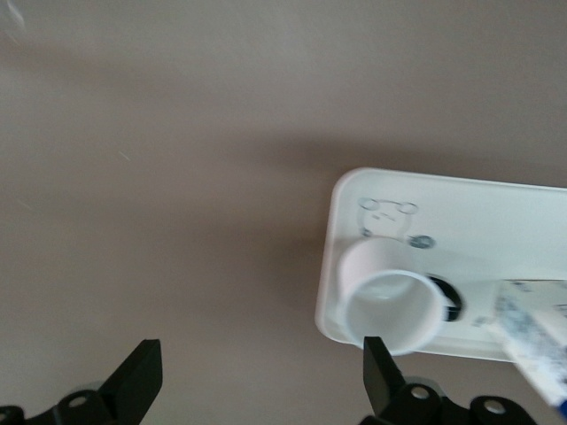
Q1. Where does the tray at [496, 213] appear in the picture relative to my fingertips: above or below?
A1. above

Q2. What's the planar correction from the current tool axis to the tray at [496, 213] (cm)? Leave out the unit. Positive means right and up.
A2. (23.2, 4.7)

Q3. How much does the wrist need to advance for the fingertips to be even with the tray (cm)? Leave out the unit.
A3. 20.1

